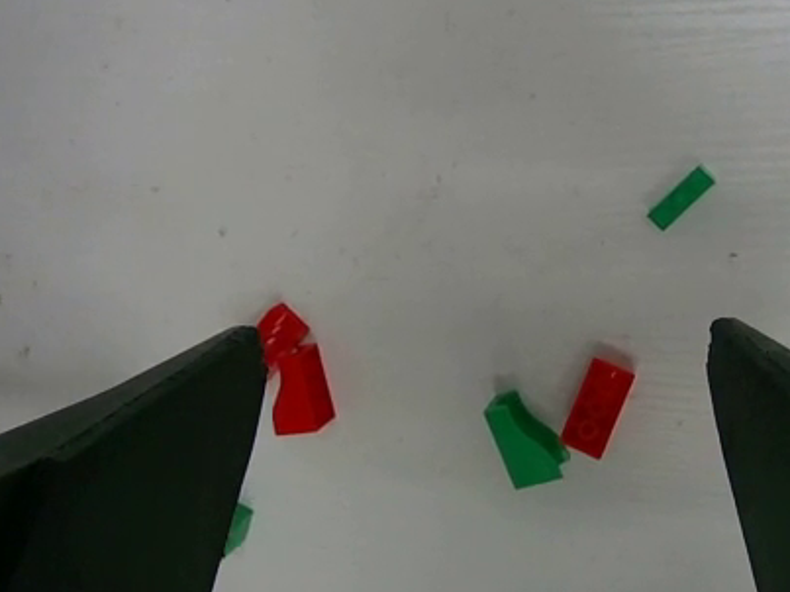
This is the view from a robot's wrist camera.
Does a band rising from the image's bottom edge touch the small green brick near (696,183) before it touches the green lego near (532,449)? No
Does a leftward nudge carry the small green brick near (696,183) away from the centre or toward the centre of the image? Toward the centre
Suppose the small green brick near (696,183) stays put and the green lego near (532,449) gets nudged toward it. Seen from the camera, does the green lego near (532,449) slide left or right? Right
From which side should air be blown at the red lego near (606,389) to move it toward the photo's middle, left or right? Right
